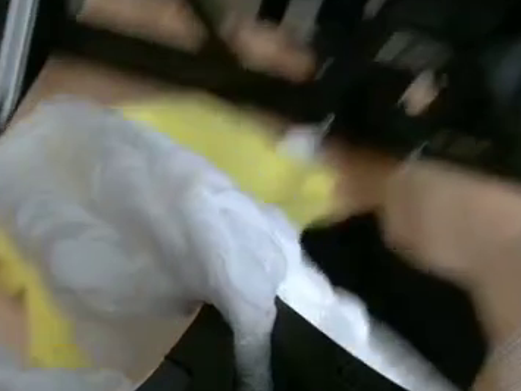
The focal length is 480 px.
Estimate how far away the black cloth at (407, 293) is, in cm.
36.3
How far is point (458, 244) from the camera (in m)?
0.487
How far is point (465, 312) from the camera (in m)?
0.373
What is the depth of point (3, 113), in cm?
45.6
